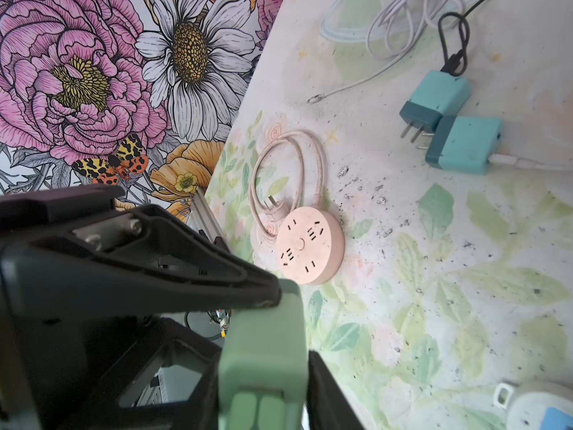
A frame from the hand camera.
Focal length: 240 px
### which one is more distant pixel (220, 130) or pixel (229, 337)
pixel (220, 130)

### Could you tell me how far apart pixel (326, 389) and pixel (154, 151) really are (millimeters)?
about 650 mm

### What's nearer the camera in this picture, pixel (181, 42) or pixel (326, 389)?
pixel (326, 389)

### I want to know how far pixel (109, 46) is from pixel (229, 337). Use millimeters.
about 609 mm

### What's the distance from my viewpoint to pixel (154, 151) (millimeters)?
about 585 mm

